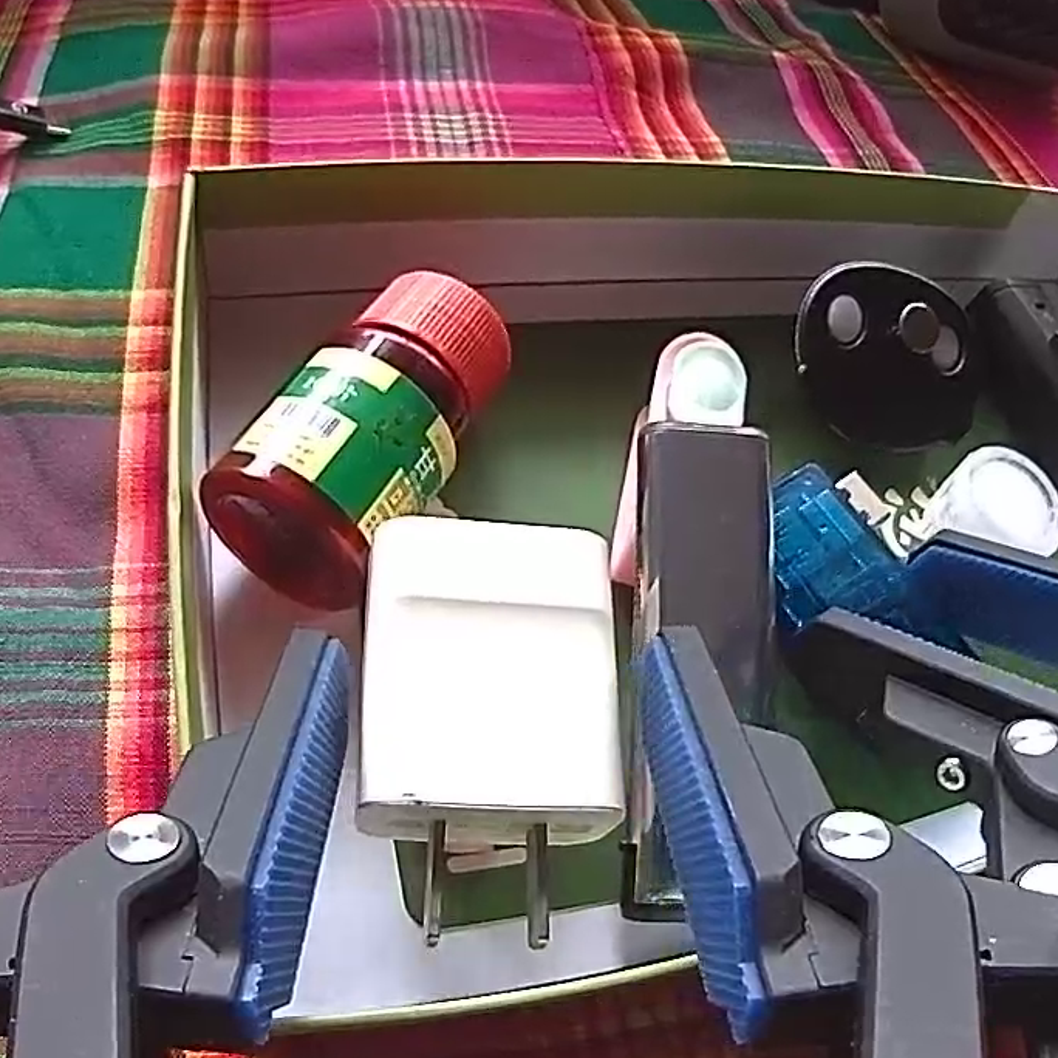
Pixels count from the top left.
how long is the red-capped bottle 0.062 m
